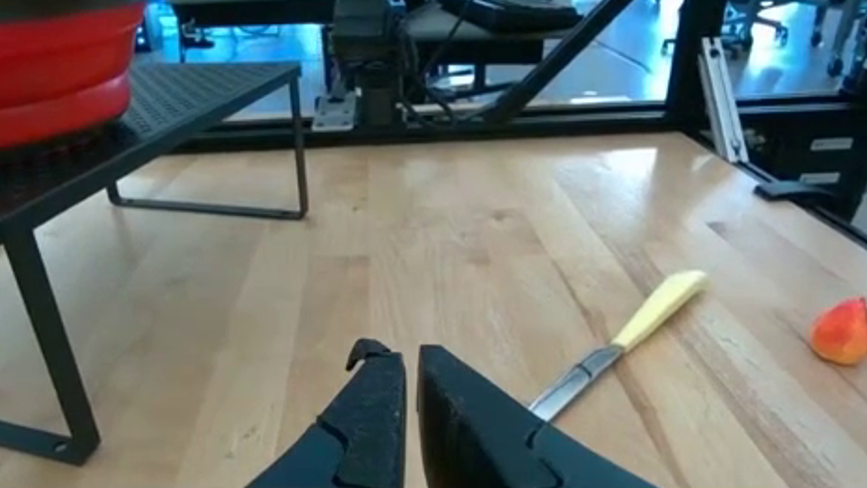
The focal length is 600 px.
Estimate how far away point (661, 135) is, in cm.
71.9
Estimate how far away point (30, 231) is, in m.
0.250
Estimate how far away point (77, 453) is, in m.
0.304
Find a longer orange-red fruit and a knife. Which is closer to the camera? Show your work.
Longer orange-red fruit: at (841, 330), depth ≈ 33.0 cm
Knife: at (685, 284), depth ≈ 39.6 cm
Depths: 33.0 < 39.6
Closer: longer orange-red fruit
